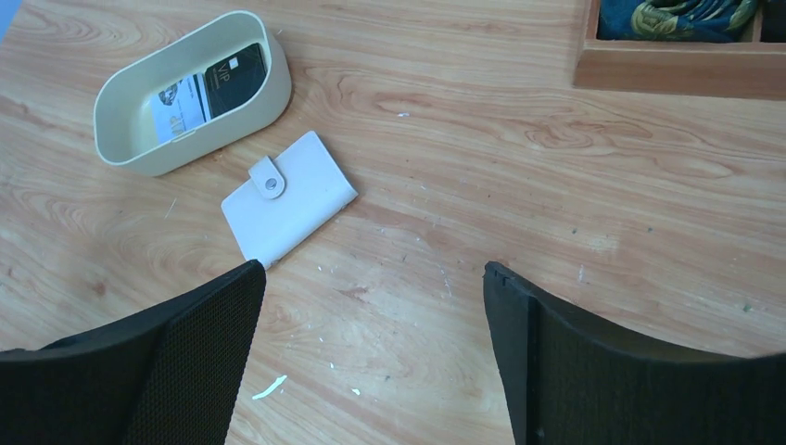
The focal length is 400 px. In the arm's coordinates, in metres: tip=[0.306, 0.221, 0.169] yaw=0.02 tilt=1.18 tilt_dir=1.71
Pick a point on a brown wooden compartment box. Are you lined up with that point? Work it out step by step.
Brown wooden compartment box: pixel (727, 69)
Where the gripper would land if lowered straight down: (438, 307)
Error right in the picture ≈ 0.187 m
Error up in the picture ≈ 0.133 m
Picture right, in the arm's axes = (cos(yaw), sin(yaw)) = (cos(0.02), sin(0.02)) = (1.000, 0.020)
Picture up, in the arm's axes = (-sin(yaw), cos(yaw)) = (-0.020, 1.000)
Move = error right × picture right + error up × picture up = 0.187 × (1.000, 0.020) + 0.133 × (-0.020, 1.000) = (0.184, 0.137) m
New position = tip + move = (0.306, 0.221) + (0.184, 0.137) = (0.490, 0.358) m
Distance to move = √(0.184² + 0.137²) = 0.229 m
Lined up (within 0.02 m)? 0.229 ≥ 0.02, so no
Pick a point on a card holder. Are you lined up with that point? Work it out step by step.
Card holder: pixel (296, 192)
Where the gripper would land if lowered straight down: (438, 307)
Error right in the picture ≈ -0.108 m
Error up in the picture ≈ 0.090 m
Picture right, in the arm's axes = (cos(yaw), sin(yaw)) = (cos(0.02), sin(0.02)) = (1.000, 0.020)
Picture up, in the arm's axes = (-sin(yaw), cos(yaw)) = (-0.020, 1.000)
Move = error right × picture right + error up × picture up = -0.108 × (1.000, 0.020) + 0.090 × (-0.020, 1.000) = (-0.110, 0.088) m
New position = tip + move = (0.306, 0.221) + (-0.110, 0.088) = (0.196, 0.309) m
Distance to move = √((-0.110)² + 0.088²) = 0.141 m
Lined up (within 0.02 m)? 0.141 ≥ 0.02, so no
